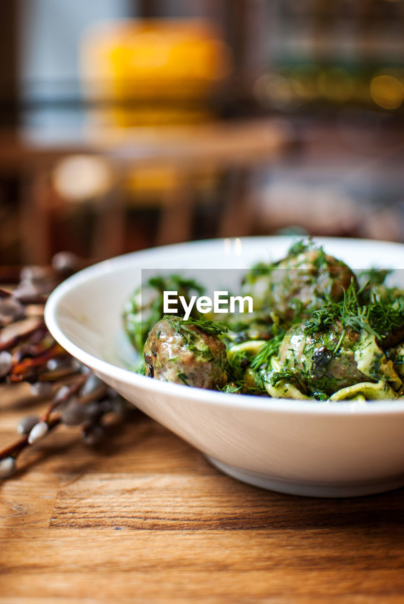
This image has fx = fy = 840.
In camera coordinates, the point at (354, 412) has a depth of 26.9 cm.
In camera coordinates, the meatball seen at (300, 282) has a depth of 35.6 cm.
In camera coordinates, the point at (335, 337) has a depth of 30.7 cm.
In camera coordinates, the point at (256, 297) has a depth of 37.7 cm.
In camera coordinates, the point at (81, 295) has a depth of 38.6 cm.
